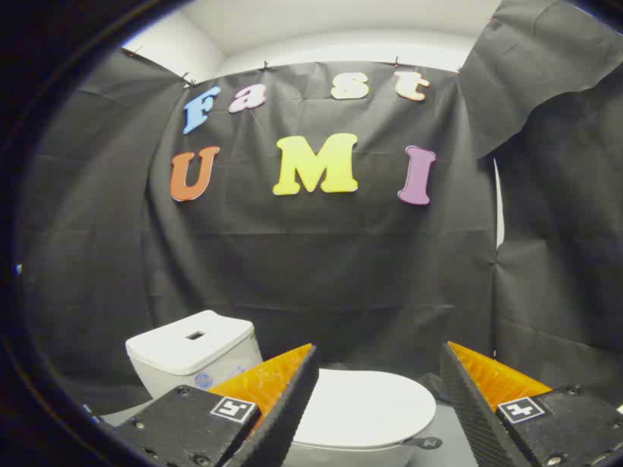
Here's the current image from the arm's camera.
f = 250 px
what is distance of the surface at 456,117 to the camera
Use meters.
0.958 m.
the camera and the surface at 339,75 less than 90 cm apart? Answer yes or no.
No.
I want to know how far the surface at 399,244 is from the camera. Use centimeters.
104.1 cm.
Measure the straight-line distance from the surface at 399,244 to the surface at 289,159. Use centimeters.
69.6 cm.
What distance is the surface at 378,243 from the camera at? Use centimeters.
106.1 cm.
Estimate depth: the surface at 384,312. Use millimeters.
1052 mm.
